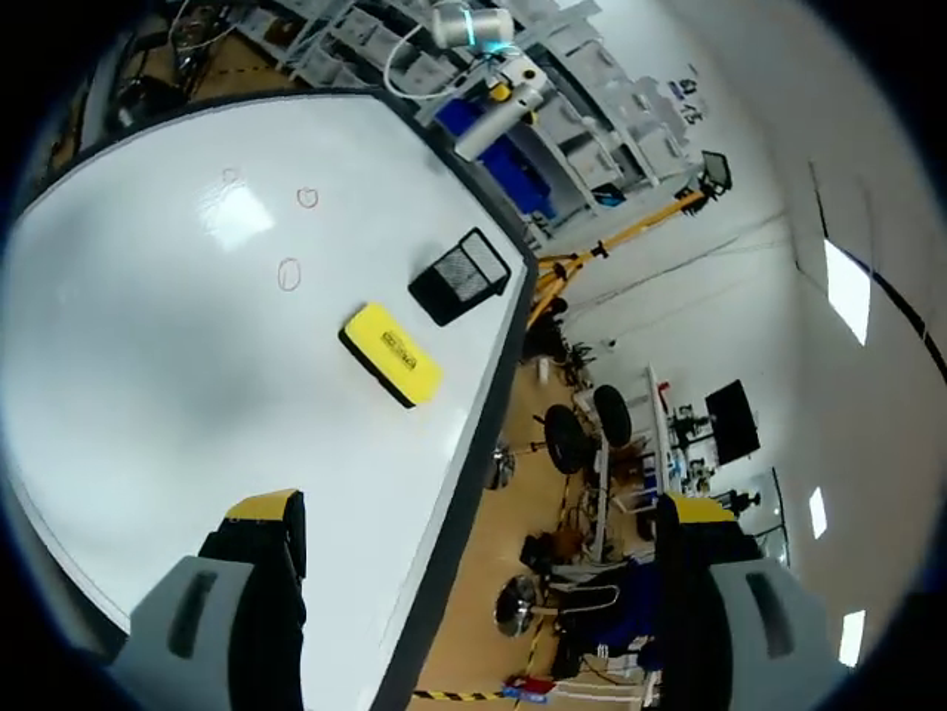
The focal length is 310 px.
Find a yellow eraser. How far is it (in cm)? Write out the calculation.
Pixel: (373, 336)
Edge pixels: (354, 315), (430, 398)
Span in the image = √((430 − 354)² + (398 − 315)²) = 113 px
True span ≈ 11.2 cm
Depth = focal length × true span ÷ span in the image = 310 × 11.2 ÷ 113 = 30.7 cm
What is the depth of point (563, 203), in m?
2.083
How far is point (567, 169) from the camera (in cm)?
150.3
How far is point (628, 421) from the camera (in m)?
1.348
